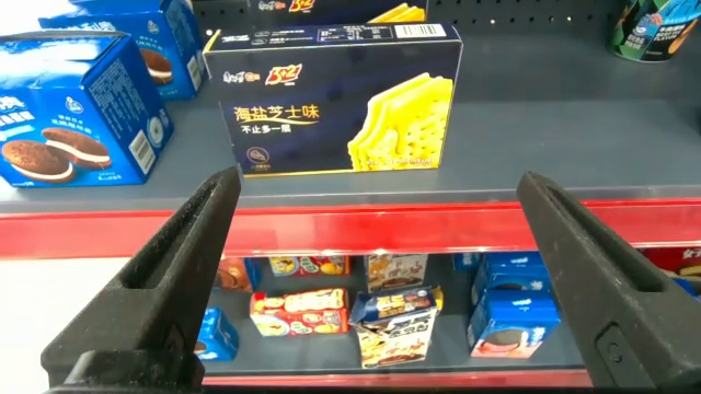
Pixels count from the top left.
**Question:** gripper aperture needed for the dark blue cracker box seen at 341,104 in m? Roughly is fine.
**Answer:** 0.11 meters

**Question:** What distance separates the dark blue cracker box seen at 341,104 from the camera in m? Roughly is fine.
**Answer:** 0.25 meters

